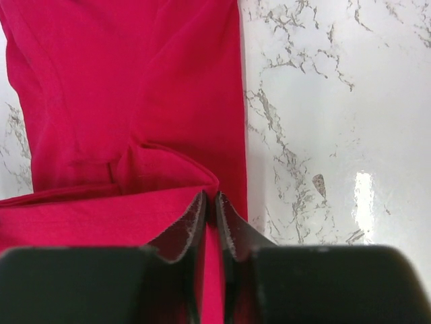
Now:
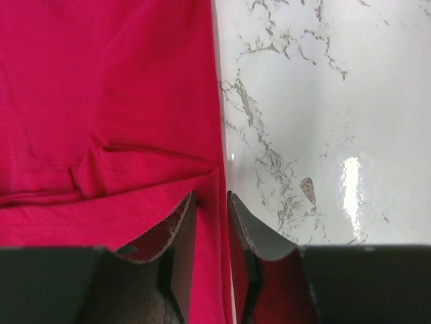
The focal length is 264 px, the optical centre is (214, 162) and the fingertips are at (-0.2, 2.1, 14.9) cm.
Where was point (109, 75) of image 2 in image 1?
[152, 85]
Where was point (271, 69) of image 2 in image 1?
[289, 81]
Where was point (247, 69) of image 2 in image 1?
[268, 81]
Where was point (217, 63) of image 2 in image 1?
[243, 75]
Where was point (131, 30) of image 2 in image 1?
[173, 48]
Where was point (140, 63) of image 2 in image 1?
[178, 75]
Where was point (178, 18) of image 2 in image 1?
[212, 38]
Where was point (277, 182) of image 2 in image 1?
[292, 178]
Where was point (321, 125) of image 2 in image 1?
[331, 129]
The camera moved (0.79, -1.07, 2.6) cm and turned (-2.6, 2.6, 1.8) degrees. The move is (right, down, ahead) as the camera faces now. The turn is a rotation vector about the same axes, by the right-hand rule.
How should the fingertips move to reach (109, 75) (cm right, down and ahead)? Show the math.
In image 1: (152, 85)
Lens distortion: small
Corrected for the turn = (152, 85) rotated by (2.6, -2.6, -1.8) degrees = (136, 73)
Disparity in x = 136 - 109 = 27 px
Pixels from centre = 136 - 214 = -78 px
Depth = (focal length * move right - pixels from centre * move ahead) / disparity = (264 * 0.79 - (-78) * 2.6) / 27 = (208.56 - (-202.8)) / 27 = 411.36 / 27 = 15.2 cm
Right of the camera = (x - centre x) * depth / focal length = (109 - 214) * 15.2 / 264 = -6.0 cm
Down from the camera = (y - centre y) * depth / focal length = (75 - 162) * 15.2 / 264 = -5.0 cm
Offset = (right, down, depth) - fingertips = (-6.0, -5.0, 15.2) - (-0.2, 2.1, 14.9) = (-5.8, -7.1, 0.3) cm
Is that point where the fingertips would close? no
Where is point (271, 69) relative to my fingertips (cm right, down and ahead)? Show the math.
In image 1: (289, 81)
Lens distortion: small
Corrected for the turn = (289, 81) rotated by (2.6, -2.6, -1.8) degrees = (274, 67)
Disparity in x = 274 - 271 = 3 px, too small to triangulate
Estimated depth ≈ 14.2 cm
Right of the camera = (x - centre x) * depth / focal length = (271 - 214) * 14.2 / 264 = 3.1 cm
Down from the camera = (y - centre y) * depth / focal length = (69 - 162) * 14.2 / 264 = -5.0 cm
Offset = (right, down, depth) - fingertips = (3.1, -5.0, 14.2) - (-0.2, 2.1, 14.9) = (3.3, -7.1, -0.7) cm
Is that point where the fingertips would close? no
